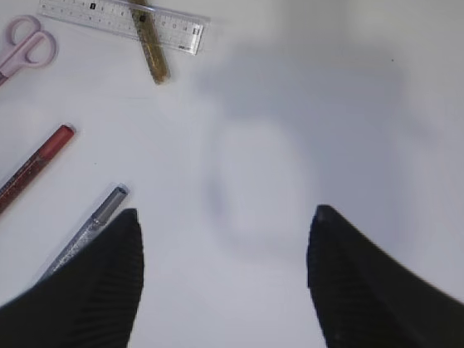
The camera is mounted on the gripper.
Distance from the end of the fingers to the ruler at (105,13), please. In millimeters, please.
Roughly 292 mm.
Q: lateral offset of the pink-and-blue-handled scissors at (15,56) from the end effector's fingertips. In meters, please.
Left: 0.181 m.
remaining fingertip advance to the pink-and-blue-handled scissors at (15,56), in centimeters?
Roughly 26.9 cm.
